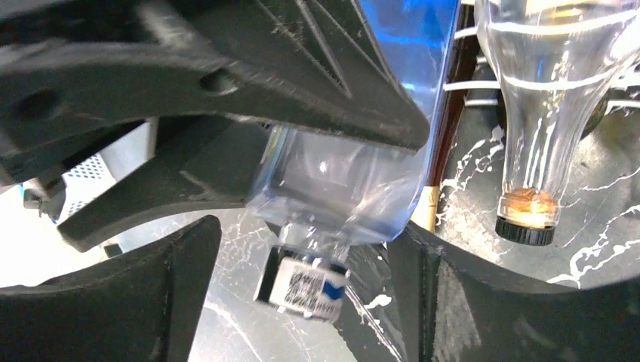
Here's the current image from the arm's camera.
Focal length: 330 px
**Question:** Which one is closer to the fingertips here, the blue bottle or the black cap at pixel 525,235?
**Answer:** Closest is the blue bottle.

